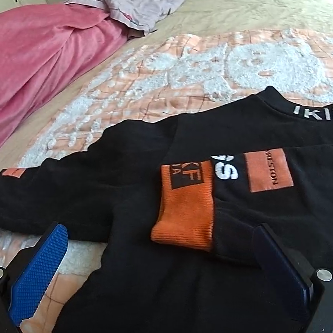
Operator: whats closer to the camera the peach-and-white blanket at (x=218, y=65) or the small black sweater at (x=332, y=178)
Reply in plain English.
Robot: Comparing how far the peach-and-white blanket at (x=218, y=65) and the small black sweater at (x=332, y=178) are from the camera, the nearer is the small black sweater.
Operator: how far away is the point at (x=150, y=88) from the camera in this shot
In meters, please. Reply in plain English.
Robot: From the lens, the point at (x=150, y=88) is about 0.396 m away.
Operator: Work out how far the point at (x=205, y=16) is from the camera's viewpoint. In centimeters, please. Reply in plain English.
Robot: The point at (x=205, y=16) sits 68.8 cm from the camera.
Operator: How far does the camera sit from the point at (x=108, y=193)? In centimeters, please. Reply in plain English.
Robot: The z-distance from the camera to the point at (x=108, y=193) is 22.1 cm.
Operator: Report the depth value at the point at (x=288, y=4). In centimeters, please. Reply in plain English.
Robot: In this image, the depth of the point at (x=288, y=4) is roughly 64.5 cm.
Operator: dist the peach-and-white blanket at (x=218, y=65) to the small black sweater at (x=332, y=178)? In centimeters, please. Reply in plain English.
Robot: The Euclidean distance from the peach-and-white blanket at (x=218, y=65) to the small black sweater at (x=332, y=178) measures 29.3 cm.
